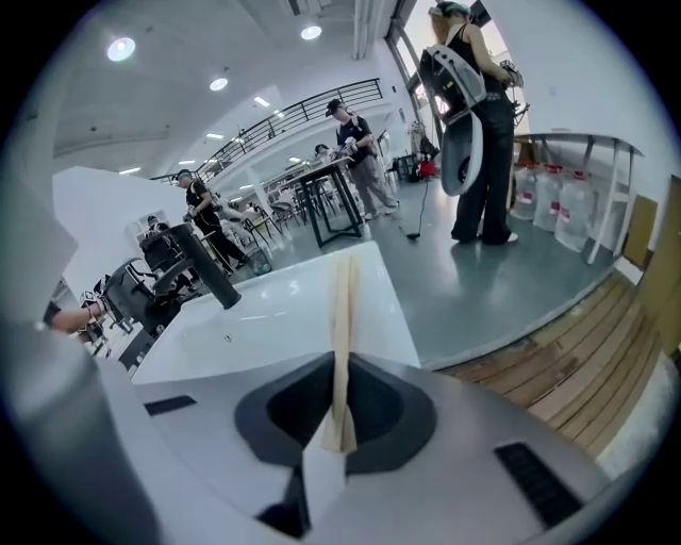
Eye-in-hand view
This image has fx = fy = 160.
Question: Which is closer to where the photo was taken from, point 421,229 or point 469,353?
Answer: point 469,353

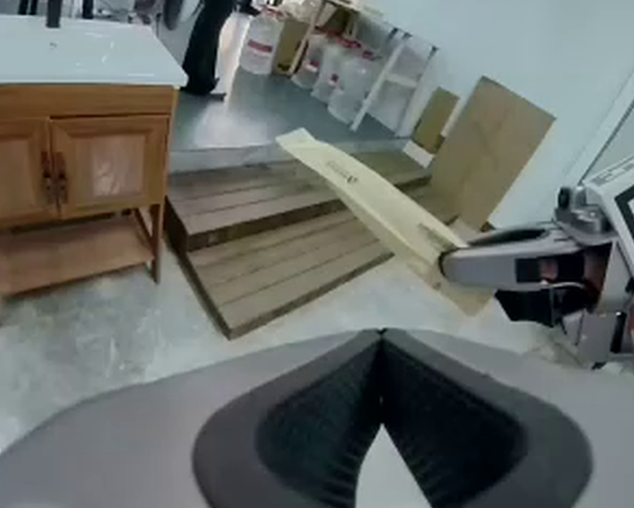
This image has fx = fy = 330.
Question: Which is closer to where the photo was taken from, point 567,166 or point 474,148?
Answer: point 567,166

